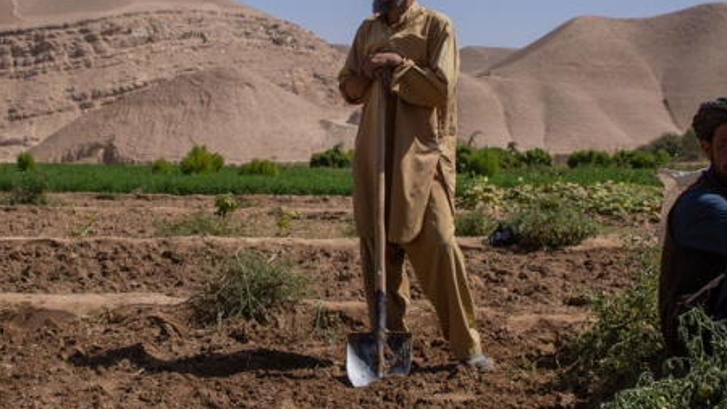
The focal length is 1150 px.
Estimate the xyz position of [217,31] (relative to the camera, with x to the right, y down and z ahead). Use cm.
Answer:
(-905, -1072, 7139)

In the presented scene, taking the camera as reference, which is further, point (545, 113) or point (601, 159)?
point (545, 113)

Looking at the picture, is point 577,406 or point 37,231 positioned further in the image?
point 37,231

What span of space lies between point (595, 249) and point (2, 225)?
234 inches

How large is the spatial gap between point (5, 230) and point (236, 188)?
722 cm

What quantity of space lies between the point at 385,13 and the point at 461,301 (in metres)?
1.30

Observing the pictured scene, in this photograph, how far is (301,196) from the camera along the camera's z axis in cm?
1733

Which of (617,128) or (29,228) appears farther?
(617,128)

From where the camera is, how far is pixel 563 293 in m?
6.84

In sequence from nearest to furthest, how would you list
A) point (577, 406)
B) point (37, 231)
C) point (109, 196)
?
point (577, 406) → point (37, 231) → point (109, 196)

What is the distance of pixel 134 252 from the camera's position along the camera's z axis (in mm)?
7631

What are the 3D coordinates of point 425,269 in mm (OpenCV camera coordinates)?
(264, 273, 4882)

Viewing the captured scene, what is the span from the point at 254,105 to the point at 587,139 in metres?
25.4

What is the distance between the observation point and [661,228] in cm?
426

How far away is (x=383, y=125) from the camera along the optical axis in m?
4.80

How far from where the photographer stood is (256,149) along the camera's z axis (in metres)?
52.7

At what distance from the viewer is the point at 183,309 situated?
5.81 meters

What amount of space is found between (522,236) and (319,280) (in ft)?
6.67

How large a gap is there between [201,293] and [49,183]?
13.5m

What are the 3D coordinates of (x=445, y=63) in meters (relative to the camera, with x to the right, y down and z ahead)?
(0.35, -0.60, 4.85)

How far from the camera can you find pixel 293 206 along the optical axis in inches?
592

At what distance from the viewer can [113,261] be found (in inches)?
295

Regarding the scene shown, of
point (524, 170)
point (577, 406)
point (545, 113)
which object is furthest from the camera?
point (545, 113)
